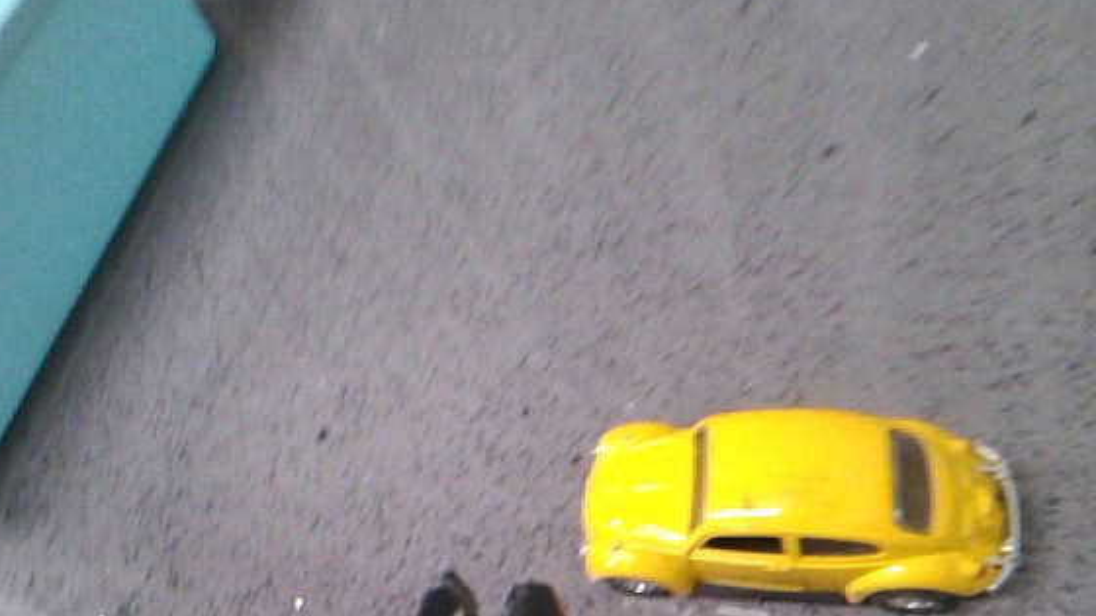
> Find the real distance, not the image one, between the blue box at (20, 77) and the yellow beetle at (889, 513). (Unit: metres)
0.370 m.
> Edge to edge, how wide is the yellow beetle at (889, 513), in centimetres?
4.5 cm.
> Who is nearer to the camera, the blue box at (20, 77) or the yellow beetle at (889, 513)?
The yellow beetle.
